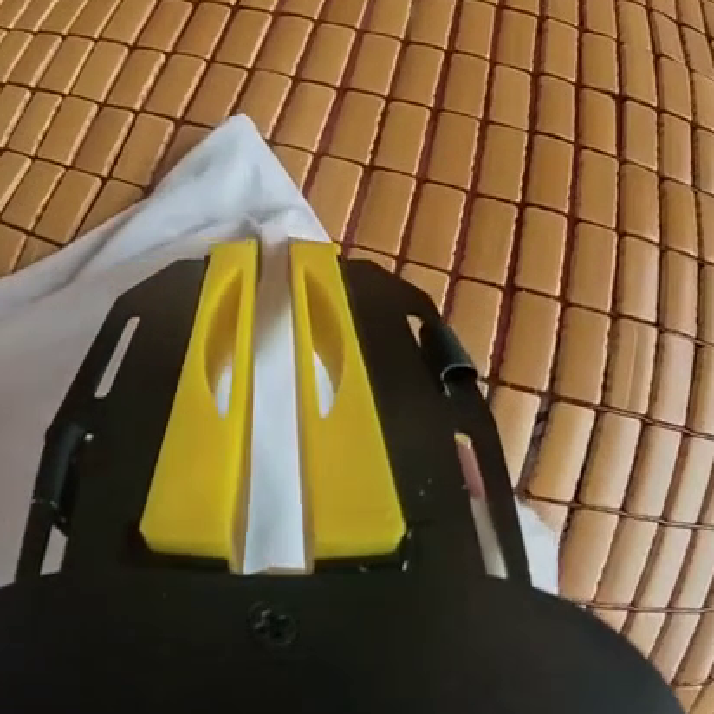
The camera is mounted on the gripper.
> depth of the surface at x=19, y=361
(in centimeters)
Looks like 16.4 centimeters.
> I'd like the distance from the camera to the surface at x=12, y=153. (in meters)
0.176 meters or so.
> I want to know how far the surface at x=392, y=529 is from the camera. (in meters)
Maybe 0.067 meters.
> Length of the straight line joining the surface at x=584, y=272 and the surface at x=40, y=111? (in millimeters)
Looks like 257 millimeters.
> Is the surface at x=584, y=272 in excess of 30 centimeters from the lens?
No
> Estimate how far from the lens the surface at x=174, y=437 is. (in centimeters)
Looks like 7.2 centimeters.
